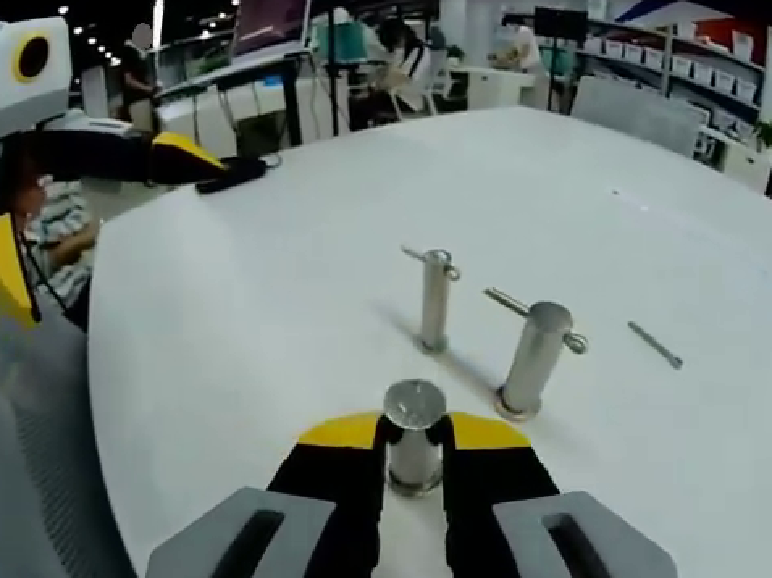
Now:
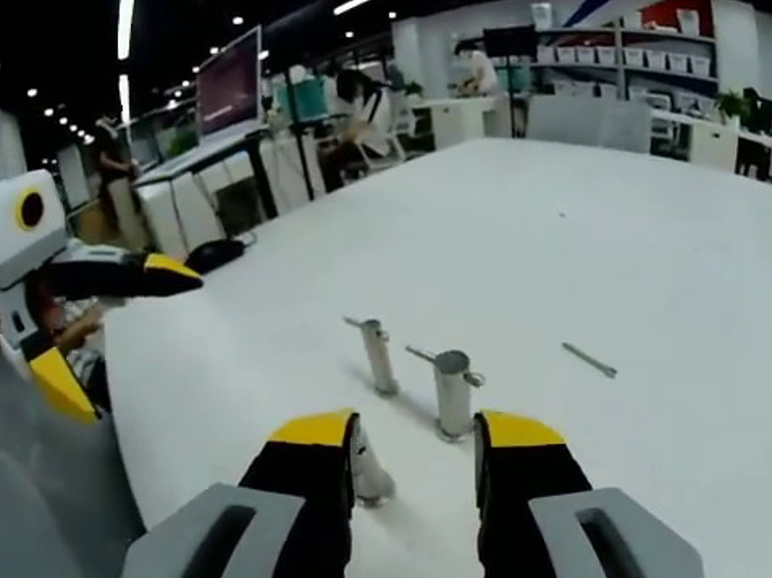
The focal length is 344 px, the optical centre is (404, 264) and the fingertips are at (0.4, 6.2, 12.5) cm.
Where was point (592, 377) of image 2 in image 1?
[656, 364]
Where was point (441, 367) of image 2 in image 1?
[537, 320]
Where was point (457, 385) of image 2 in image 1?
[549, 346]
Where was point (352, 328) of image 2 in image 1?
[411, 260]
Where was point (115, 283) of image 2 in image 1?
[115, 163]
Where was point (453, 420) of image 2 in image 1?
[521, 392]
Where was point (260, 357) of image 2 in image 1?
[275, 284]
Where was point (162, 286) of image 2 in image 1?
[169, 168]
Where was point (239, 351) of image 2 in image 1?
[250, 273]
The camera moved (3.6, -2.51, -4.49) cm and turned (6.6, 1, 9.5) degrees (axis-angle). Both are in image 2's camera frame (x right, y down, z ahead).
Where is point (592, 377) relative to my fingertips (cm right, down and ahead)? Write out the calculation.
In image 1: (656, 364)
Lens distortion: too large to triangulate
Depth ≈ 21.7 cm
Right of the camera ≈ 13.9 cm
Down from the camera ≈ 8.4 cm
From the fingertips = (right, down, depth) - fingertips = (13.9, 8.4, 21.7) - (0.4, 6.2, 12.5) = (13.5, 2.2, 9.2) cm
If I closed now, would that point be between the fingertips? no
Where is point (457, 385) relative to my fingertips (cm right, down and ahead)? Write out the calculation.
In image 1: (549, 346)
Lens distortion: too large to triangulate
Depth ≈ 16.9 cm
Right of the camera ≈ 2.7 cm
Down from the camera ≈ 6.3 cm
From the fingertips = (right, down, depth) - fingertips = (2.7, 6.3, 16.9) - (0.4, 6.2, 12.5) = (2.3, 0.1, 4.4) cm
If I closed now, would that point be between the fingertips? no
